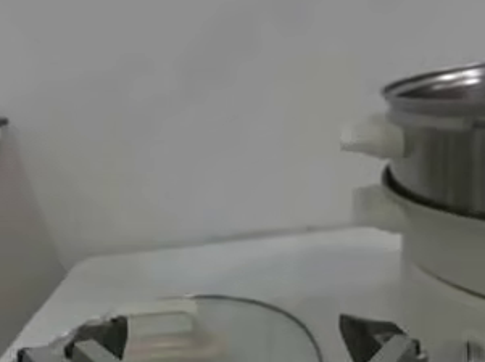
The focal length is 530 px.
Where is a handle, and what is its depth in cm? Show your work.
Position in the image: (373, 137)
Edges: (342, 136), (403, 136)
Apparent span = 403 - 342 = 61 px
Physical span ≈ 4.4 cm
Distance = focal length * physical span / apparent span = 530 * 4.4 / 61 = 38.2 cm
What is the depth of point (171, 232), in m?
0.781
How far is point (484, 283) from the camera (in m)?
0.334
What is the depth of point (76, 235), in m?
0.795
